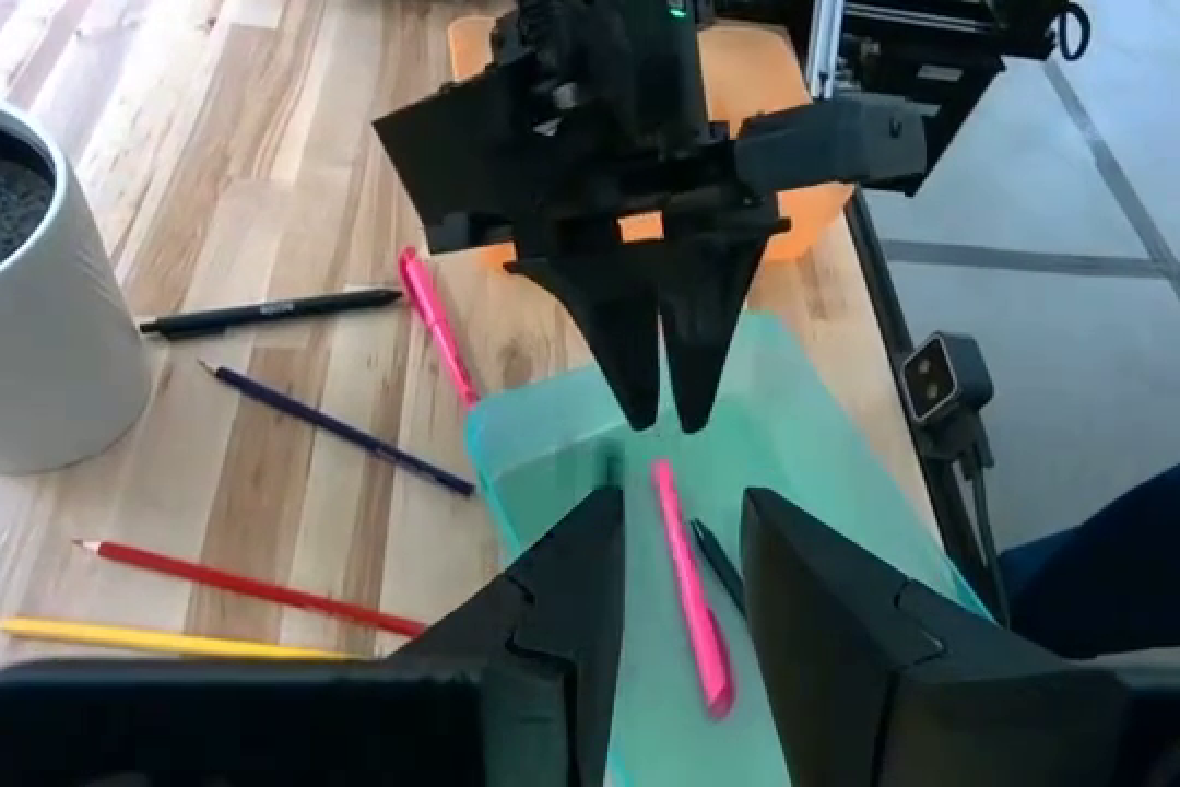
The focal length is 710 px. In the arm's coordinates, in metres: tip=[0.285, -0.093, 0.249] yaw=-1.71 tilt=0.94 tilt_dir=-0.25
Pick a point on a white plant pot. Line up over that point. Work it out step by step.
White plant pot: at (14, 329)
Going straight down, the gripper lands at: (565, 750)
Gap right in the image ≈ -0.232 m
Gap up in the image ≈ 0.129 m
Image right, in the arm's axes = (cos(yaw), sin(yaw)) = (cos(-1.71), sin(-1.71)) = (-0.139, -0.990)
Image up, in the arm's axes = (-sin(yaw), cos(yaw)) = (0.990, -0.139)
Move = gap right · image right + gap up · image up = -0.232 · (-0.139, -0.990) + 0.129 · (0.990, -0.139) = (0.160, 0.212) m
Goal = tip + move = (0.285, -0.093) + (0.160, 0.212) = (0.445, 0.119) m
Length of the move = √(0.160² + 0.212²) = 0.266 m
Lined up before the move (within 0.02 m)? 0.266 ≥ 0.02, so no
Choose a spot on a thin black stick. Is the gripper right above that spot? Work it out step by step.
Thin black stick: at (274, 311)
Going straight down, the gripper lands at: (565, 750)
Gap right in the image ≈ -0.188 m
Gap up in the image ≈ 0.231 m
Image right, in the arm's axes = (cos(yaw), sin(yaw)) = (cos(-1.71), sin(-1.71)) = (-0.139, -0.990)
Image up, in the arm's axes = (-sin(yaw), cos(yaw)) = (0.990, -0.139)
Move = gap right · image right + gap up · image up = -0.188 · (-0.139, -0.990) + 0.231 · (0.990, -0.139) = (0.255, 0.154) m
Goal = tip + move = (0.285, -0.093) + (0.255, 0.154) = (0.540, 0.061) m
Length of the move = √(0.255² + 0.154²) = 0.298 m
Lined up (within 0.02 m)? 0.298 ≥ 0.02, so no
